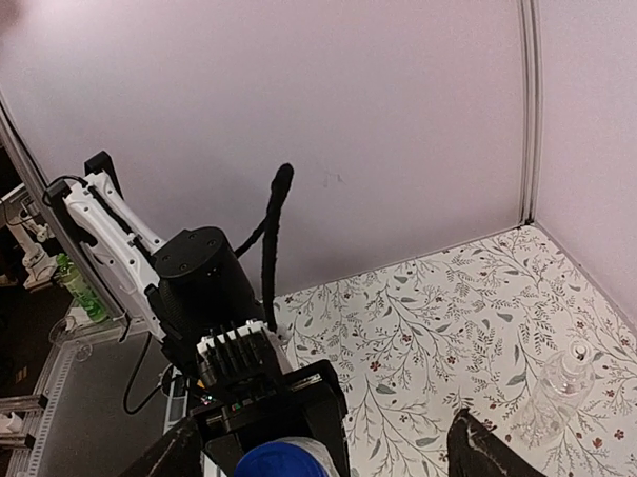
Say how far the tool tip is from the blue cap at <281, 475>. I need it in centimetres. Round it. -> 2 centimetres
